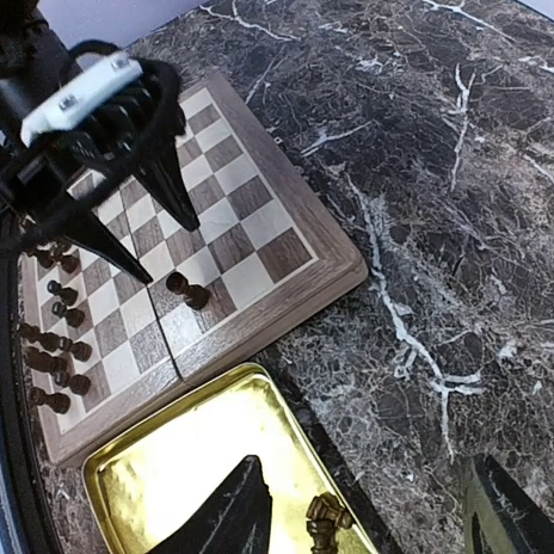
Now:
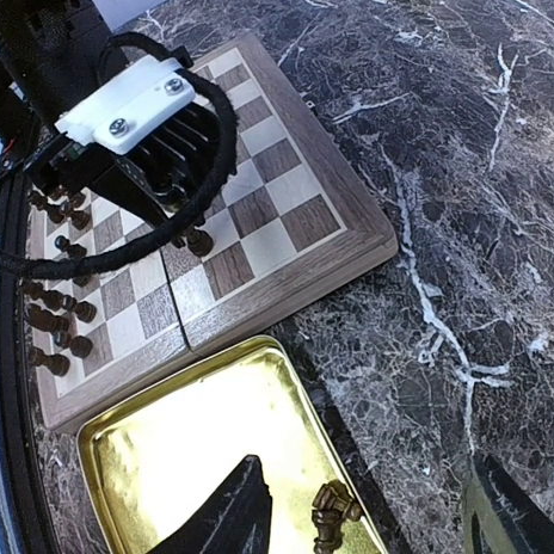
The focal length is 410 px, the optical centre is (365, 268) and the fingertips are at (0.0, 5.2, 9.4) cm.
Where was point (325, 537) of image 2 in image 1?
[321, 546]
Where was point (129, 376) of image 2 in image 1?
[127, 409]
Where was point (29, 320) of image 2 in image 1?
[27, 361]
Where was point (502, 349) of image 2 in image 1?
[472, 358]
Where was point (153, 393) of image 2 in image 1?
[151, 423]
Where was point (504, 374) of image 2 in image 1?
[476, 382]
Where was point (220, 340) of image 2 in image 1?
[209, 370]
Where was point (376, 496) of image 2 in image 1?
[365, 504]
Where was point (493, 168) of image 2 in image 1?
[455, 188]
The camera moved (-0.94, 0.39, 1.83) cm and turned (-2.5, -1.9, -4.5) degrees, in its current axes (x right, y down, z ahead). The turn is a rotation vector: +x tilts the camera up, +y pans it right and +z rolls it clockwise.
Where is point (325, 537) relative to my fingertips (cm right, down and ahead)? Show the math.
Match in image 1: (321, 546)
Lens distortion: too large to triangulate
Depth ≈ 18.8 cm
Right of the camera ≈ -2.1 cm
Down from the camera ≈ 14.6 cm
From the fingertips = (right, down, depth) − fingertips = (-2.1, 14.6, 18.8) − (0.0, 5.2, 9.4) = (-2.1, 9.4, 9.4) cm
If I closed now, would that point be between the fingertips? no
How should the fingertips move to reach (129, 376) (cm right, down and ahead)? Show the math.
Match in image 1: (127, 409)
Lens distortion: too large to triangulate
Depth ≈ 22.6 cm
Right of the camera ≈ -15.1 cm
Down from the camera ≈ 6.9 cm
From the fingertips = (right, down, depth) − fingertips = (-15.1, 6.9, 22.6) − (0.0, 5.2, 9.4) = (-15.1, 1.7, 13.2) cm
If I closed now, would that point be between the fingertips? no
